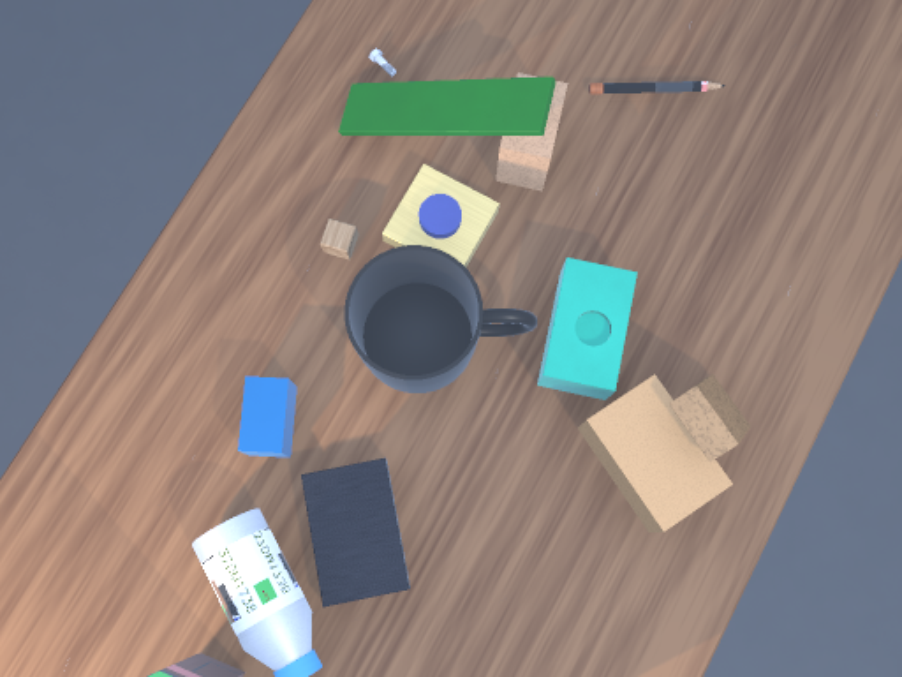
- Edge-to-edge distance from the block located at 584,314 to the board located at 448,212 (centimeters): 6.4
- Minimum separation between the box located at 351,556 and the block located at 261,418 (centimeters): 1.7
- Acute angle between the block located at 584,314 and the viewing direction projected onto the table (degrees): 12
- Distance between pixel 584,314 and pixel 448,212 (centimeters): 12.5
